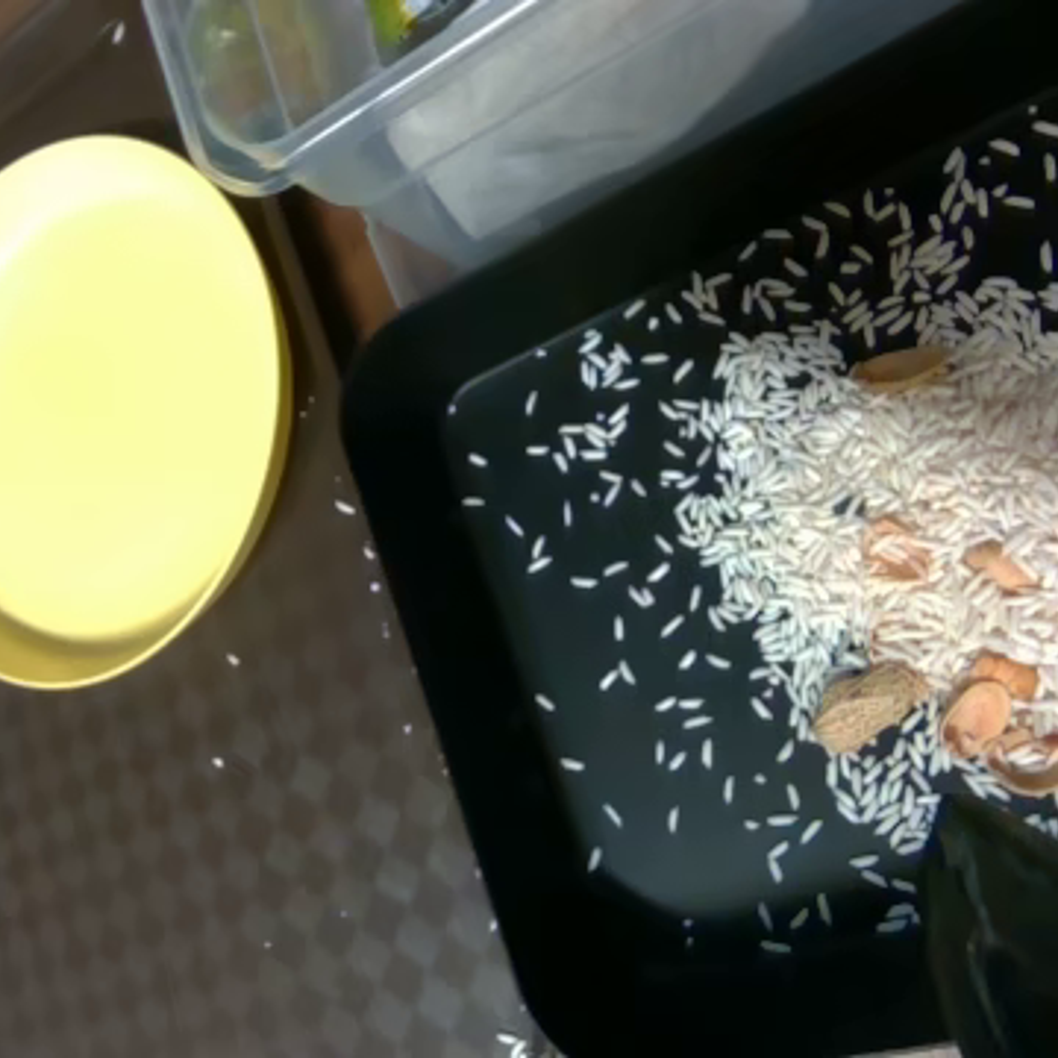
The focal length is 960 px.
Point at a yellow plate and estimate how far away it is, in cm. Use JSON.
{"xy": [83, 395], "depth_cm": 33.2}
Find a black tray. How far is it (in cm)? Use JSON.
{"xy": [653, 980], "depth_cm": 23.8}
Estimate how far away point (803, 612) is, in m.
0.226
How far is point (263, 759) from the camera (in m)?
0.295
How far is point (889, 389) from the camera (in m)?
0.220
